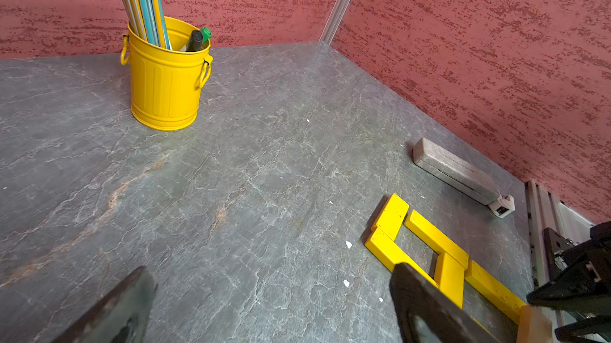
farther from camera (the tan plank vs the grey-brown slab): The grey-brown slab
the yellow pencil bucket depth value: 30cm
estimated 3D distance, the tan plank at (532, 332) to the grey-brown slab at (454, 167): 26cm
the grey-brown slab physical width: 6cm
